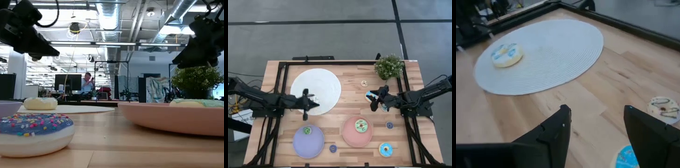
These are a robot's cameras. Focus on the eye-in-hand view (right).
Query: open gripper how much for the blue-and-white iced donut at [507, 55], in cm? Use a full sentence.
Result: The breadth of the blue-and-white iced donut at [507, 55] is about 7.6 centimetres.
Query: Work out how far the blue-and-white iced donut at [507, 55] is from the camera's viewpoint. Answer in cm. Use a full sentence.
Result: The image puts the blue-and-white iced donut at [507, 55] at a depth of 38.4 centimetres.
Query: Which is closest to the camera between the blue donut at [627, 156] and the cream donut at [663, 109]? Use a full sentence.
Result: In the depth comparison of the blue donut at [627, 156] and the cream donut at [663, 109], the closer one is the blue donut.
